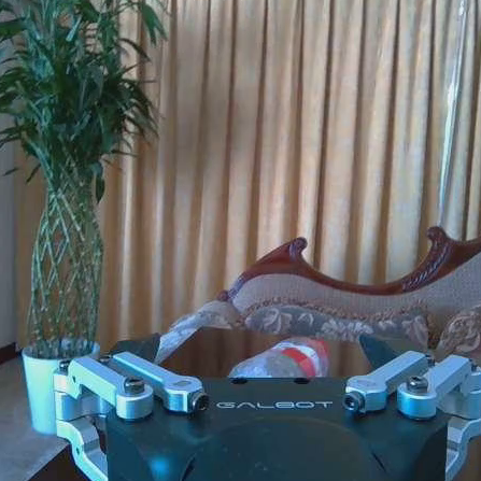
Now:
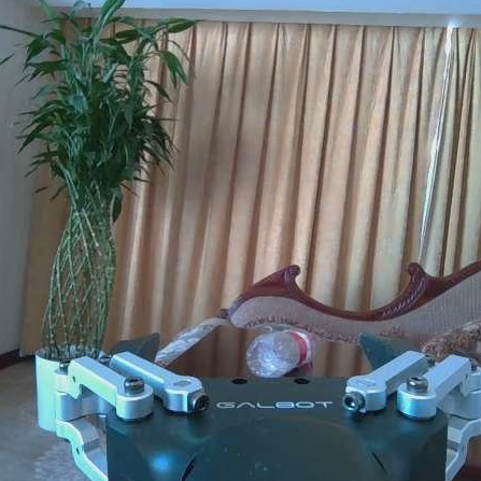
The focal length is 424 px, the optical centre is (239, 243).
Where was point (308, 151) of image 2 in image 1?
[309, 109]
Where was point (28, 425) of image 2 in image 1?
[22, 428]
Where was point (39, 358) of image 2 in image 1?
[26, 357]
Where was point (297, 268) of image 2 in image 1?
[303, 240]
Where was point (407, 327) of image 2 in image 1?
[430, 300]
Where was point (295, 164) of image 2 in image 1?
[295, 125]
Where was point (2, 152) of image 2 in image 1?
out of view
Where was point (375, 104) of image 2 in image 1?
[381, 51]
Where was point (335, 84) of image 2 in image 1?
[335, 30]
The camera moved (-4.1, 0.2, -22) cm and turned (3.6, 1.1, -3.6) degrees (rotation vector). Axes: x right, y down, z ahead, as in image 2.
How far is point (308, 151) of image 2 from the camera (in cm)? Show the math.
Match in image 1: (309, 109)
Lens distortion: small
Corrected for the turn = (309, 109) rotated by (-3.6, -1.1, 3.6) degrees = (307, 142)
Shift in y = 142 - 151 = -9 px, too small to triangulate
Depth by eye ≈ 253.7 cm
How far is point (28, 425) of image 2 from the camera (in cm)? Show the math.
Match in image 1: (22, 428)
Lens distortion: small
Corrected for the turn = (22, 428) rotated by (-3.6, -1.1, 3.6) degrees = (-8, 448)
Shift in x = -8 - 28 = -36 px
Pixels from centre = -8 - 239 = -247 px
Depth = (focal length * move right - pixels from centre * move ahead) / shift = (424 * (-4.1) - (-247) * (-22)) / (-36) = (-1738.4 - 5434) / (-36) = -7172.4 / (-36) = 199.2 cm
